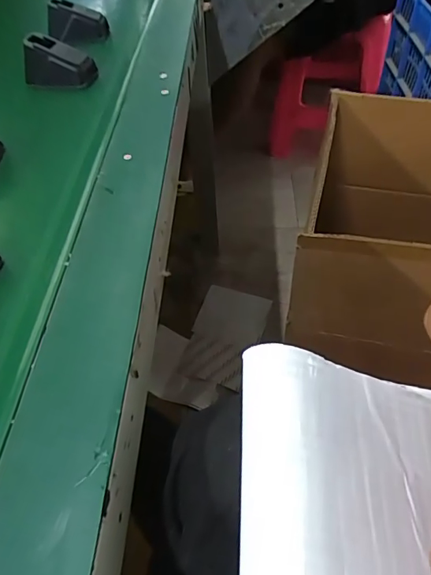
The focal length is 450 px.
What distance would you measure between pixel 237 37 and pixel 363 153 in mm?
304

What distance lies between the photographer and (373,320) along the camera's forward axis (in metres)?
0.601

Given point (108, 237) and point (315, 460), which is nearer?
point (315, 460)

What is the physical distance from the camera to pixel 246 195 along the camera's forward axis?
1.454 metres

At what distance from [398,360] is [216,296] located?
1.964ft

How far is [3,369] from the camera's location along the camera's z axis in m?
0.248

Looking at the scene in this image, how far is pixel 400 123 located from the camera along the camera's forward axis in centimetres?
73.4

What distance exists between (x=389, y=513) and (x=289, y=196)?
51.02 inches

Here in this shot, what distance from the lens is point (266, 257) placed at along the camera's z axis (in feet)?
4.289

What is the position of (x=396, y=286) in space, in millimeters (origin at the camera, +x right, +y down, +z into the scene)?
(222, -2, 550)

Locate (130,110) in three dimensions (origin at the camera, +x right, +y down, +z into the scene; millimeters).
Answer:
(-77, -160, 404)

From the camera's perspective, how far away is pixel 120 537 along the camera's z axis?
20.9 cm

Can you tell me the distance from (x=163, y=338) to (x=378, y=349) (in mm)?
587

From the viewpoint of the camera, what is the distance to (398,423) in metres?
0.229

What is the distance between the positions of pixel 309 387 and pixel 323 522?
0.055 metres

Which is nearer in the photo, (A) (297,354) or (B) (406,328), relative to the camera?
(A) (297,354)

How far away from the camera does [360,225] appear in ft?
2.930

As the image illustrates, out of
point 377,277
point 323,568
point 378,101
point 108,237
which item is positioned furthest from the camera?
point 378,101

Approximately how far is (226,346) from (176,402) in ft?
0.607

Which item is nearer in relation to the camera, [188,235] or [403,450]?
[403,450]

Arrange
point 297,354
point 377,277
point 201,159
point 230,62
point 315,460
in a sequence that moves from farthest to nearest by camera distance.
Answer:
point 201,159 → point 230,62 → point 377,277 → point 297,354 → point 315,460

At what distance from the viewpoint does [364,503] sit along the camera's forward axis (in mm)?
191

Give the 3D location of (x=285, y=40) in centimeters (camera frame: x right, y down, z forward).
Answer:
(21.1, -74.6, 135.2)
